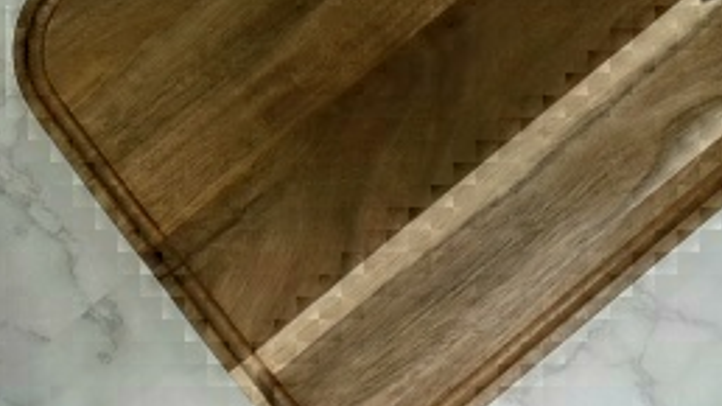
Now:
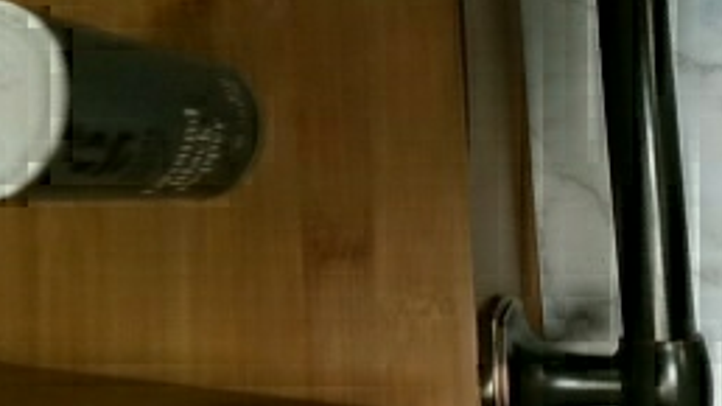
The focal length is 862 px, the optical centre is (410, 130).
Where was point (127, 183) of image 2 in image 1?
out of view
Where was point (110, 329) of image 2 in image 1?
out of view
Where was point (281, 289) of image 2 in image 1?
out of view
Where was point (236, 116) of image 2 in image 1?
out of view
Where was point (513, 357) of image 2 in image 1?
out of view
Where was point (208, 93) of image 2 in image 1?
out of view
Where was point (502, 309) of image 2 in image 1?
out of view
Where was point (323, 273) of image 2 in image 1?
out of view
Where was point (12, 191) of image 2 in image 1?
out of view
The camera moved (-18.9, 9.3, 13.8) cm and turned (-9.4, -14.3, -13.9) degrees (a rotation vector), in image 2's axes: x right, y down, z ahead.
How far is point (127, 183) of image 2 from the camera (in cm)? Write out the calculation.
Match in image 1: out of view, so can't triangulate
Depth ~ 20.0 cm
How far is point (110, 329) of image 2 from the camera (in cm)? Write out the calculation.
Match in image 1: out of view, so can't triangulate
Depth ~ 26.0 cm
